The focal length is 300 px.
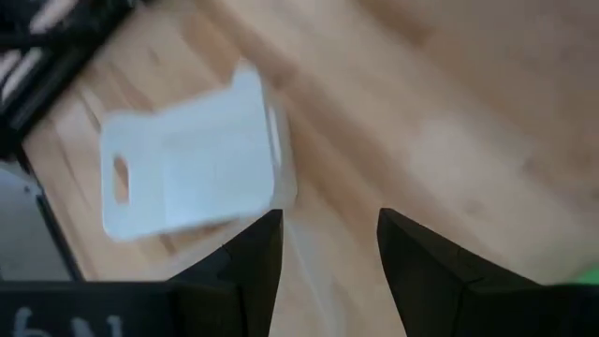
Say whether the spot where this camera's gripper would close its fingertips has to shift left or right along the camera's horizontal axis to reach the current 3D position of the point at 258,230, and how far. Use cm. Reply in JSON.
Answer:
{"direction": "left", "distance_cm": 2.4}

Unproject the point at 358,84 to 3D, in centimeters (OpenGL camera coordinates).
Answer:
(5.9, 9.5, -33.5)

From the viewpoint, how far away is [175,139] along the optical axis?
15.61 inches

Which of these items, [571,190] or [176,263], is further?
[176,263]

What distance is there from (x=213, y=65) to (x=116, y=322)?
0.414m

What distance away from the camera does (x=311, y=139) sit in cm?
34.3

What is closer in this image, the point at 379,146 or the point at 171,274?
the point at 379,146

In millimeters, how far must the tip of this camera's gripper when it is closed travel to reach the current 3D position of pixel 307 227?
222

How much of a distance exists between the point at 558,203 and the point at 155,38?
530mm

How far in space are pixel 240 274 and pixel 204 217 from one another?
328 millimetres

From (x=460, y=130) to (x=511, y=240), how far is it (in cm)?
10.8

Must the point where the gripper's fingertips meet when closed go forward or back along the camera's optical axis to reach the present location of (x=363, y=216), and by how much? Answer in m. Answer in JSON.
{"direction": "forward", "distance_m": 0.200}

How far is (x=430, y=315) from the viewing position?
0.071 meters

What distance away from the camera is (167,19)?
1.480 ft

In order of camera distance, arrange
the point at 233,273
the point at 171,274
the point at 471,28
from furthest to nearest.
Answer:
the point at 171,274
the point at 471,28
the point at 233,273

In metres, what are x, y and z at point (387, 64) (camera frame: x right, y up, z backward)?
(0.088, 0.116, -0.328)

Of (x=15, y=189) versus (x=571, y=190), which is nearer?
(x=571, y=190)

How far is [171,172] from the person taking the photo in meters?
0.398

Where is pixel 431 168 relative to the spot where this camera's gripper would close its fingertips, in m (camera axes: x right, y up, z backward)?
(0.113, 0.021, -0.186)

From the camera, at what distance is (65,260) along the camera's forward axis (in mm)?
434

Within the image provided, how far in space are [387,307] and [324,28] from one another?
12.27 inches

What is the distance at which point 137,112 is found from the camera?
0.439 m

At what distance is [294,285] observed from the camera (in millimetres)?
321

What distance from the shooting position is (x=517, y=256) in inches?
10.28

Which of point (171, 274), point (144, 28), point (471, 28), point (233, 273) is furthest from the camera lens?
point (144, 28)

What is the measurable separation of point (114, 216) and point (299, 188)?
19.7 centimetres

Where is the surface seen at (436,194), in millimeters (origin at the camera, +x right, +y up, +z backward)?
(126, -21, -291)
